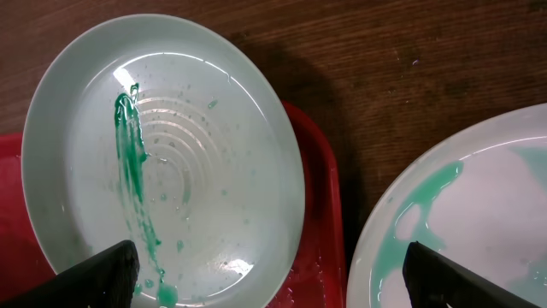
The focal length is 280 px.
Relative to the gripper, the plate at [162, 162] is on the left.
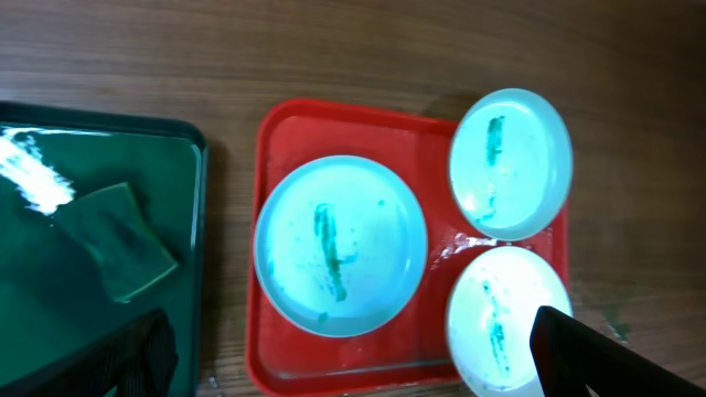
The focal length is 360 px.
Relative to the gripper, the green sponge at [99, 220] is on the left.
